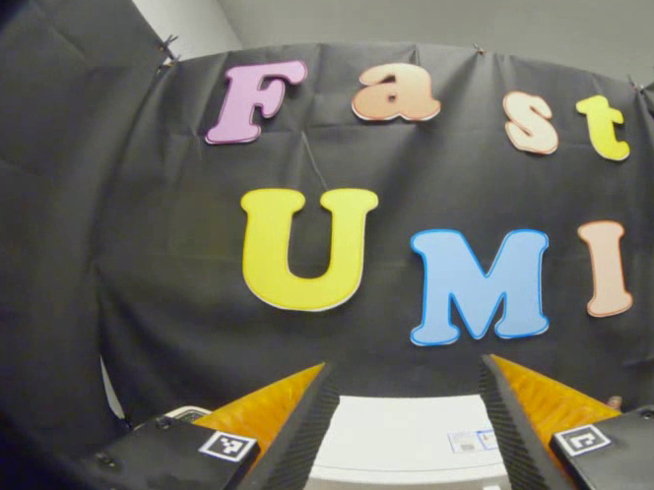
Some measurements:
Please report the distance between the lens and point <448, 2>.
A. 846mm B. 1397mm
B.
For this image, determine the depth of point <452, 203>.
A. 723mm B. 1318mm C. 218mm D. 397mm
A.
Which is at less depth: point <472, 331> or point <239, 238>?
A. point <239, 238> B. point <472, 331>
B.
At what distance from the camera does point <377, 224> appear?
A. 741mm B. 1195mm C. 1927mm
A.
